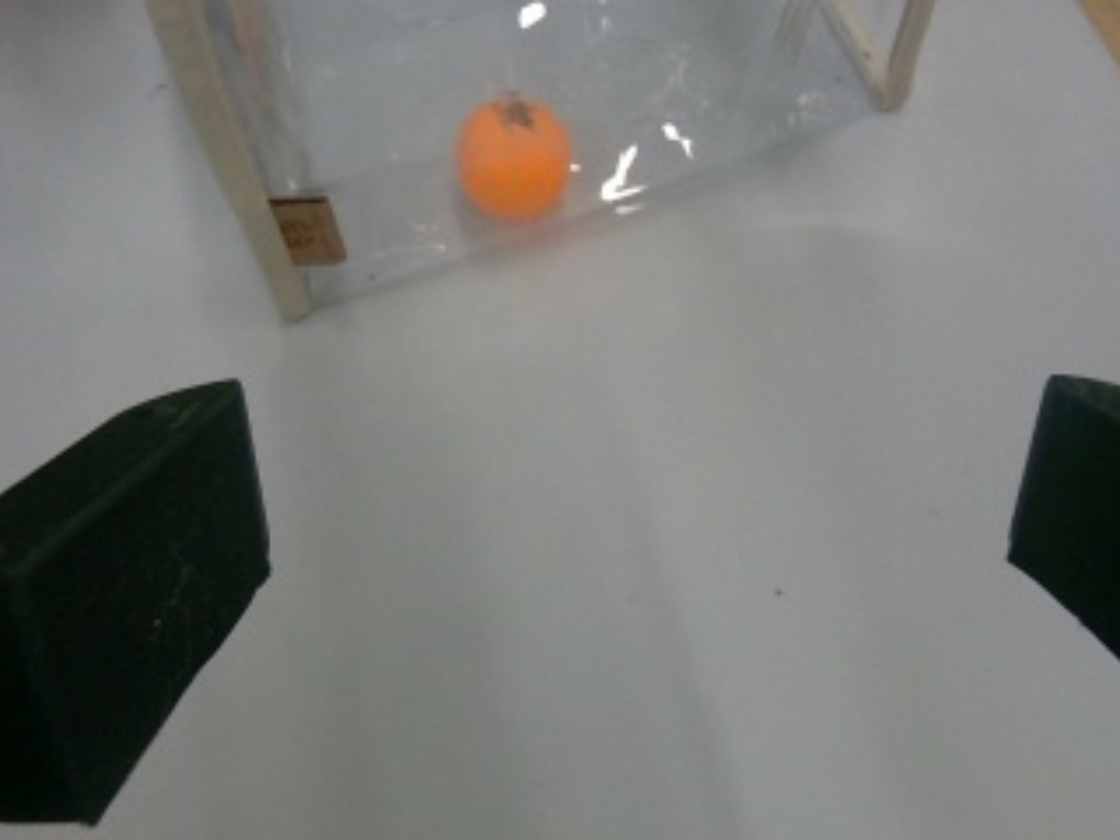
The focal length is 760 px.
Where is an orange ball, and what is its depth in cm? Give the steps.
Position in the image: (516, 159)
Edge pixels: (514, 96), (514, 218)
Apparent size = 218 − 96 = 122 px
Physical size ≈ 4.5 cm
Depth = focal length × physical size / apparent size = 760 × 4.5 / 122 = 28.0 cm
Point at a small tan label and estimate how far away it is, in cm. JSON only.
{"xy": [302, 215], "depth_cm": 23.2}
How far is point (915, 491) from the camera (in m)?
0.25
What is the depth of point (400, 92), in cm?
30.3
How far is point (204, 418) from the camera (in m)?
0.08
